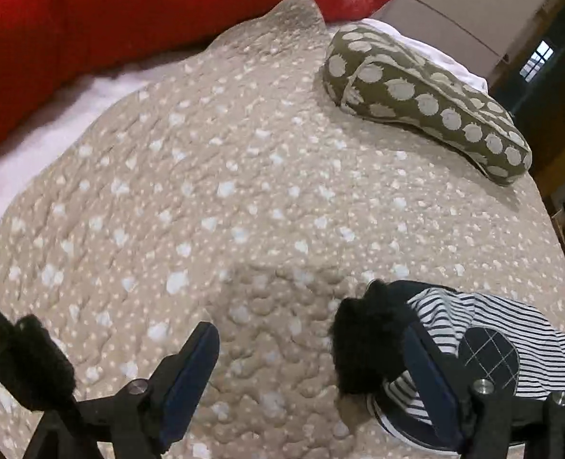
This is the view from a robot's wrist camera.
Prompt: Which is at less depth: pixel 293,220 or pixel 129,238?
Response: pixel 129,238

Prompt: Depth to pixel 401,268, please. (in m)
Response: ~0.247 meters

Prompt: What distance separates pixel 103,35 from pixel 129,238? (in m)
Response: ~0.258 meters

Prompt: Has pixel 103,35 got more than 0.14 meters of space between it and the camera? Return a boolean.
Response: true

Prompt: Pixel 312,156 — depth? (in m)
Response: ~0.308 meters

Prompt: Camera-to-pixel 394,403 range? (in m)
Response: ~0.160 meters

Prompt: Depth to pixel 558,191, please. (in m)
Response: ~1.617 meters

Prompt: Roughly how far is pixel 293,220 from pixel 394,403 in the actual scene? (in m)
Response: ~0.164 meters

